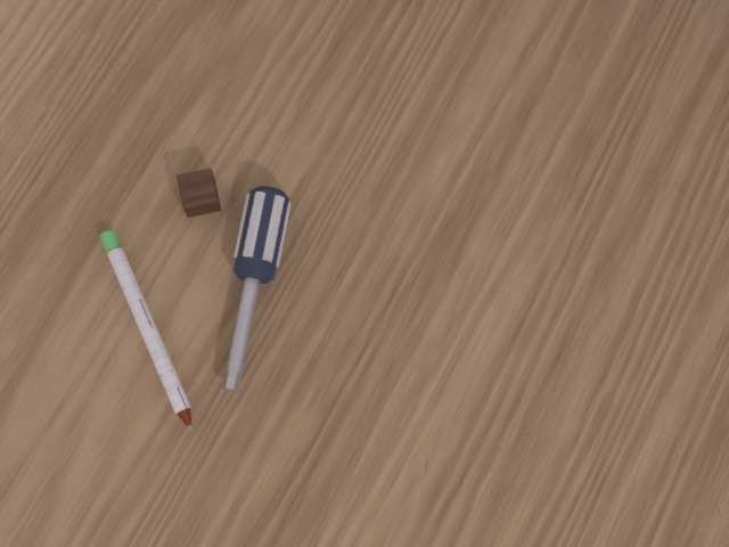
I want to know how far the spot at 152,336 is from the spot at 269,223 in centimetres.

9.1

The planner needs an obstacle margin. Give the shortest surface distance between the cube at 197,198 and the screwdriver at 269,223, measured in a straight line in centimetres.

1.4

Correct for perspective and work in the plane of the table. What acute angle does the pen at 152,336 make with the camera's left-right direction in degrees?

65

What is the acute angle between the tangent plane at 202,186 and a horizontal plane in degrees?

0

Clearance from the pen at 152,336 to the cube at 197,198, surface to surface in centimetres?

4.1

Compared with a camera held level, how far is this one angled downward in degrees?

77

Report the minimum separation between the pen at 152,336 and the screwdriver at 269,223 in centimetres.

2.2

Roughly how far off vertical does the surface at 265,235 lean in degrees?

83

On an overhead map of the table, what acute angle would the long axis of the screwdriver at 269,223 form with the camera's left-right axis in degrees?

80

